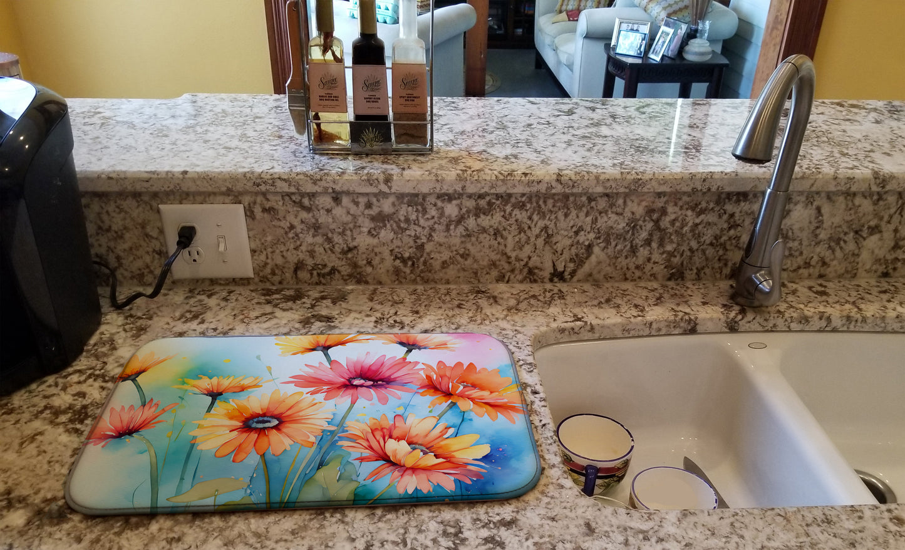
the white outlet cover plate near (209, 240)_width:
11 cm
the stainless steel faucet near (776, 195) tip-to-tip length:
30 cm
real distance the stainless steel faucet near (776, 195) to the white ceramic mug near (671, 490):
39 cm
